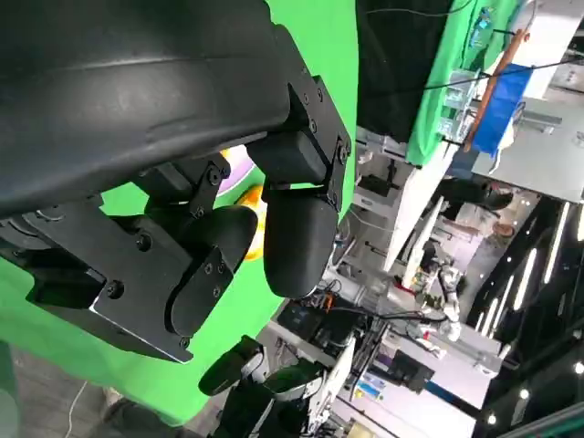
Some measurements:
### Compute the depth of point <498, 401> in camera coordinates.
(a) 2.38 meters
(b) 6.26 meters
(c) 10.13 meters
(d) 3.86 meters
(d) 3.86 meters

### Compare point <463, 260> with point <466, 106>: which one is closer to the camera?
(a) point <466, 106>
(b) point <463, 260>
(a) point <466, 106>

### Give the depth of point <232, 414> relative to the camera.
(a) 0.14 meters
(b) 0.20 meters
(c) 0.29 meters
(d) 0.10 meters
(c) 0.29 meters

